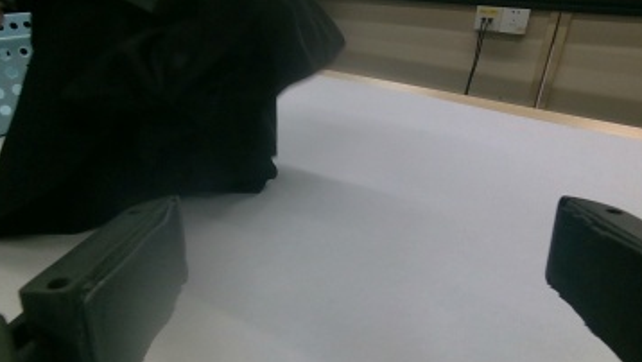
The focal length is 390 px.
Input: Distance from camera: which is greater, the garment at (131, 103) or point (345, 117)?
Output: Point (345, 117) is further away.
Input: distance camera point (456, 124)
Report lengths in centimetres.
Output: Roughly 38.6 centimetres from the viewpoint.
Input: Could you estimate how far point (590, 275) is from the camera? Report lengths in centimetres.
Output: The camera is 7.7 centimetres from point (590, 275).
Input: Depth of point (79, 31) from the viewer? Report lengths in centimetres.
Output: 20.1 centimetres or so.
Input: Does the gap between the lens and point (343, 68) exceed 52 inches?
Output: Yes.
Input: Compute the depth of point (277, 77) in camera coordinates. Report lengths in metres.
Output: Looks like 0.227 metres.
